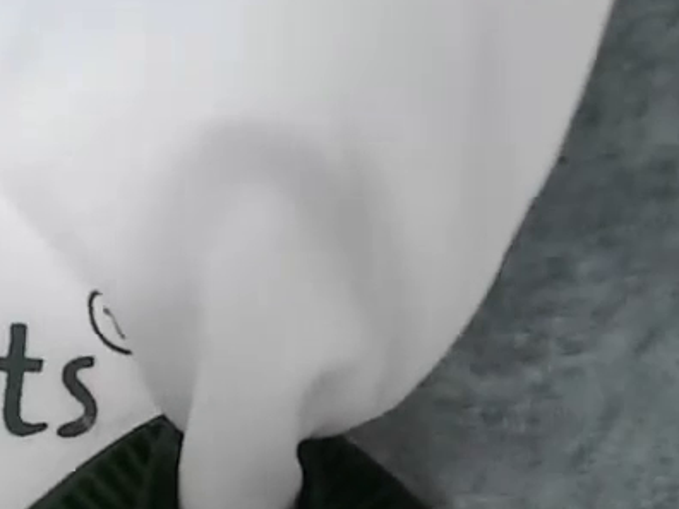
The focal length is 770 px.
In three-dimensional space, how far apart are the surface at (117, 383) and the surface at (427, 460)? Roughly 7.0 centimeters.
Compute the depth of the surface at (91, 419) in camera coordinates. 13.9 centimeters from the camera.
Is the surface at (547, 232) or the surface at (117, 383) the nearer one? The surface at (117, 383).
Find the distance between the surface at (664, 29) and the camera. The camera is 16.9 centimeters from the surface at (664, 29).
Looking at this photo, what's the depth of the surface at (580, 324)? The camera is 17.2 centimeters from the surface at (580, 324).
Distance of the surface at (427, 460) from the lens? The surface at (427, 460) sits about 16.8 centimeters away.
